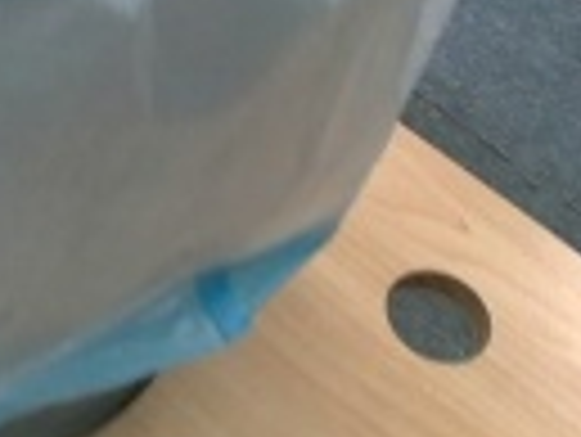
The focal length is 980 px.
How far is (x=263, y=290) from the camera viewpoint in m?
0.312

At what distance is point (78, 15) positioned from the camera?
0.497ft

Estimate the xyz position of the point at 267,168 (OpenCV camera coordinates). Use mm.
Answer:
(-6, -11, 221)

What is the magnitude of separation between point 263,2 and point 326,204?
0.129 meters

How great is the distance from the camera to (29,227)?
19.0 centimetres

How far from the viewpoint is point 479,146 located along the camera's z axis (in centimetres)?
137.5

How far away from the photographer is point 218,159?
0.652 ft

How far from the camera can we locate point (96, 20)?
0.501 feet

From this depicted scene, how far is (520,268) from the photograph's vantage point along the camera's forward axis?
0.486 meters

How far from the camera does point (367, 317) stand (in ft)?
1.469

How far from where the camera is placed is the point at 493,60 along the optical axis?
1.477 m

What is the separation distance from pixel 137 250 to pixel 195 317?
0.082 m

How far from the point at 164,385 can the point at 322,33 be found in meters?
0.251

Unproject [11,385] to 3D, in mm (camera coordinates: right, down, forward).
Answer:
(-74, 44, 250)

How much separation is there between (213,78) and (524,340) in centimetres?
32.1

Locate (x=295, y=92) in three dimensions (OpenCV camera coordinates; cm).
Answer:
(0.0, -2.4, 19.4)

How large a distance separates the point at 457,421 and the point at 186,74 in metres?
0.294
